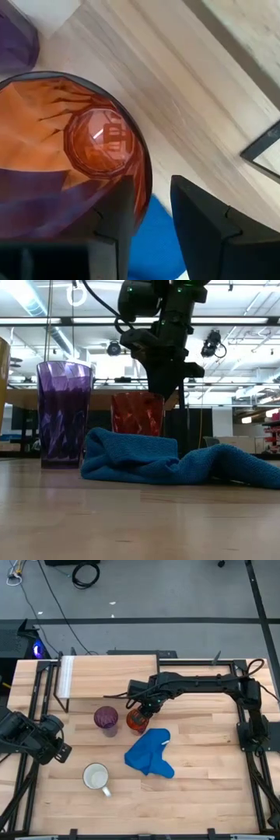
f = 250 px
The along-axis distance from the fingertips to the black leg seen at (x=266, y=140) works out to 9 cm.
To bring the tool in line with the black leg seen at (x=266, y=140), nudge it right.
